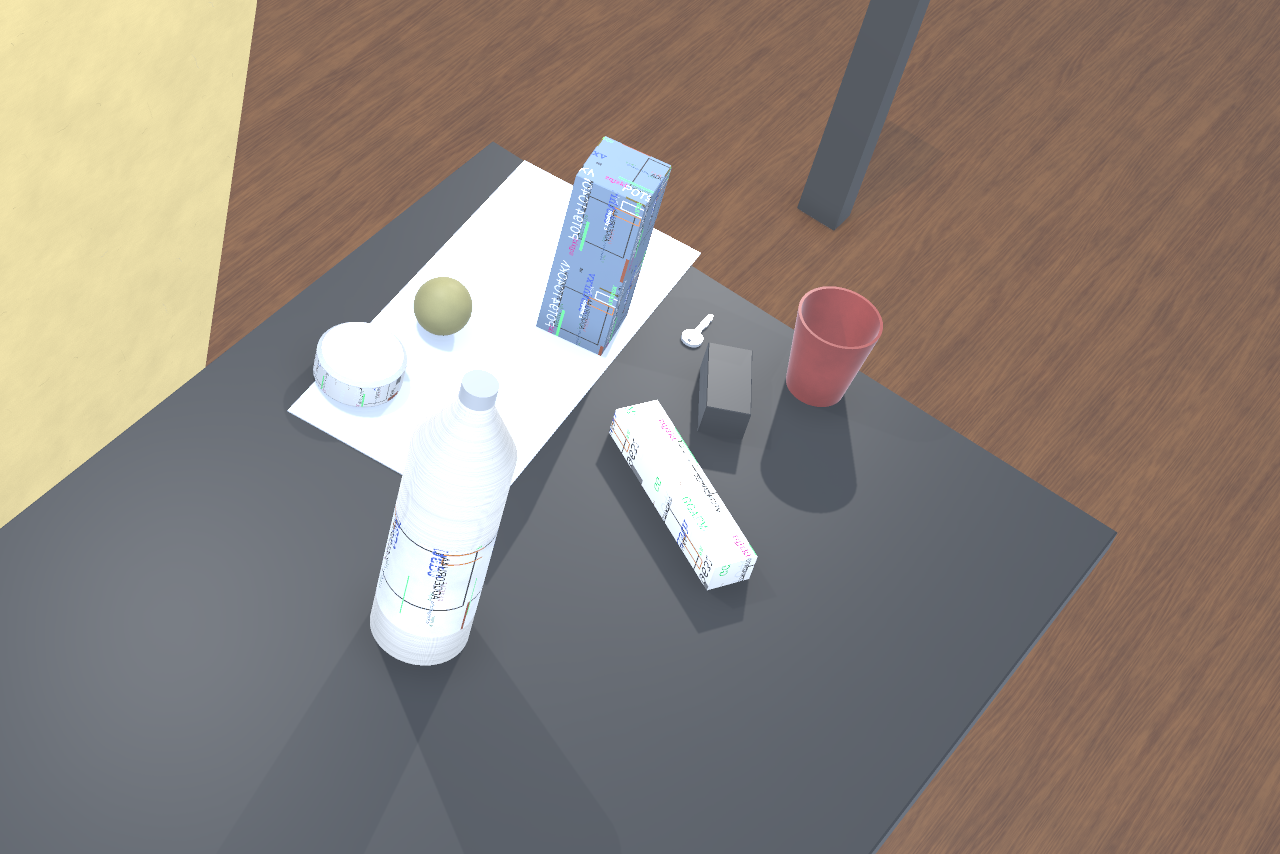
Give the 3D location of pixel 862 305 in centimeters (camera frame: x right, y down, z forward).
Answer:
(21.8, -11.9, 257.4)

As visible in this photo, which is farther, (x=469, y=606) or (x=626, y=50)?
(x=626, y=50)

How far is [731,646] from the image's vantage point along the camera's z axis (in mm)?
2363

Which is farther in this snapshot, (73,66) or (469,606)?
(73,66)

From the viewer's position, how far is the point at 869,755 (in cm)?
231.3

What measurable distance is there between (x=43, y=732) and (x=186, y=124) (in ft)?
3.07

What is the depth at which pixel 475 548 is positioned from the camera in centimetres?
217.1

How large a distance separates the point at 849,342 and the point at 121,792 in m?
0.87

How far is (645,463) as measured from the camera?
96.64 inches

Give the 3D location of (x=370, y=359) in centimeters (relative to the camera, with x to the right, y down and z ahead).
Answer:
(-25.1, -6.3, 245.5)

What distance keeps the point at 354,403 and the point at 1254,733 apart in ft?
5.26

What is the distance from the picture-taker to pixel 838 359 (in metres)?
2.53

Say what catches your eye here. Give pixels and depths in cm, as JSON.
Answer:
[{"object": "key", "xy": [696, 335], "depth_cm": 262.0}]

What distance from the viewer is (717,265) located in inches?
155.02

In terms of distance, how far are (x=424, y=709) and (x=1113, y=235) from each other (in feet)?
7.31

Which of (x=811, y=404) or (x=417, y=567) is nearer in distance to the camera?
(x=417, y=567)

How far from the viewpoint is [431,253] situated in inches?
103.23

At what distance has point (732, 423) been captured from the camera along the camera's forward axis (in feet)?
8.28
